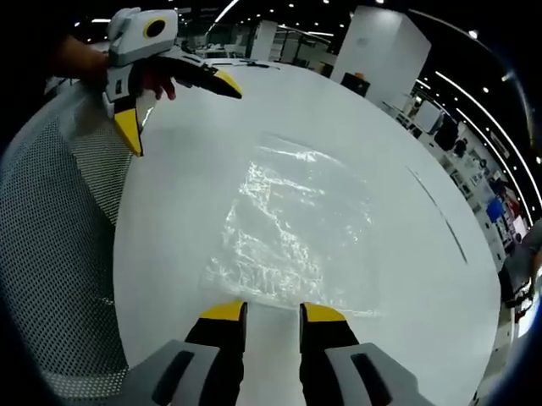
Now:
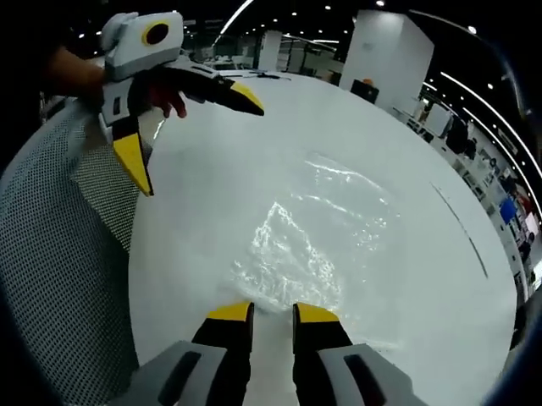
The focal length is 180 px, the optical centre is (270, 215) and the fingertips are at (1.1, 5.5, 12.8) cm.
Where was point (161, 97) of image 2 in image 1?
[154, 81]
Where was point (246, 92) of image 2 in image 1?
[227, 79]
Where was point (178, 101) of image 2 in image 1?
[169, 85]
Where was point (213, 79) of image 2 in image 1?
[200, 67]
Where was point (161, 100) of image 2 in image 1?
[154, 84]
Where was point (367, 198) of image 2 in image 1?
[344, 184]
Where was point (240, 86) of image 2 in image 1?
[223, 73]
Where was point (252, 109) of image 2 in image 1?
[232, 93]
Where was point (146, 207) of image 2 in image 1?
[135, 175]
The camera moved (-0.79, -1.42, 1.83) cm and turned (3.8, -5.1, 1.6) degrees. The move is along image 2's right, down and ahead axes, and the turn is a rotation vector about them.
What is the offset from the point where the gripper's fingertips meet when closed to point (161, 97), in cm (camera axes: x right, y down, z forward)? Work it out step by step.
Match in image 1: (154, 81)
Lens distortion: too large to triangulate
Depth ≈ 15.7 cm
Right of the camera ≈ -13.7 cm
Down from the camera ≈ -14.8 cm
From the fingertips = (right, down, depth) - fingertips = (-13.7, -14.8, 15.7) - (1.1, 5.5, 12.8) = (-14.8, -20.3, 2.9) cm
Is that point where the fingertips would close? no
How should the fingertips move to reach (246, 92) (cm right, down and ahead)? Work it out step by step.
Match in image 1: (227, 79)
Lens distortion: too large to triangulate
Depth ≈ 16.3 cm
Right of the camera ≈ -2.7 cm
Down from the camera ≈ -13.6 cm
From the fingertips = (right, down, depth) - fingertips = (-2.7, -13.6, 16.3) - (1.1, 5.5, 12.8) = (-3.8, -19.1, 3.5) cm
Is that point where the fingertips would close? no
